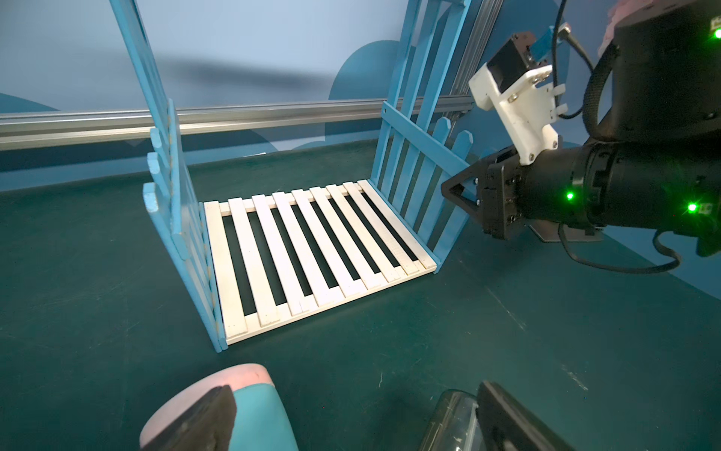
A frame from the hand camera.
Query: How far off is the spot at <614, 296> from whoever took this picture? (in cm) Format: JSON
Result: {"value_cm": 37.9}
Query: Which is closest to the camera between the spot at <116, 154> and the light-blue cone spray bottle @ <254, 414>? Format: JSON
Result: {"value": "light-blue cone spray bottle @ <254, 414>"}
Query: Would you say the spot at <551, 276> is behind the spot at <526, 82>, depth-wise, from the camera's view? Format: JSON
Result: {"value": true}
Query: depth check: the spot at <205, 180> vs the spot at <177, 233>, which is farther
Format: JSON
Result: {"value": "spot at <205, 180>"}
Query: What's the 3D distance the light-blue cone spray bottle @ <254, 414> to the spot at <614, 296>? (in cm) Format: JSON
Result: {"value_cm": 50.6}
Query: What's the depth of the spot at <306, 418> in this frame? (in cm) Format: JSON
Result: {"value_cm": 21.8}
